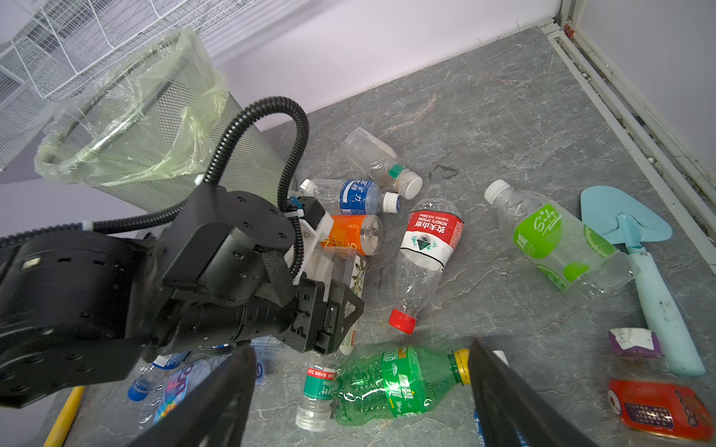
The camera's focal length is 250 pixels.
How far does the hand have to reach forward to get level with the green bottle seen at <396, 384>? -> about 94 mm
For the next grasp on the white-capped bottle seen at <369, 152>, shift left or shift right? -> right
Is the green bottle seen at <396, 384> to the gripper's left or to its right? -> right
Do we move right or left to line up with the pale blue trowel seen at <615, 215>? -> right
Tell me whether the hand should shift up or down, as the wrist camera sees it, to point at the green bottle seen at <396, 384>. -> down
Teleop check — nudging the hand 500 mm forward, would it still be short of the pale blue trowel seen at <615, 215>? -> nope
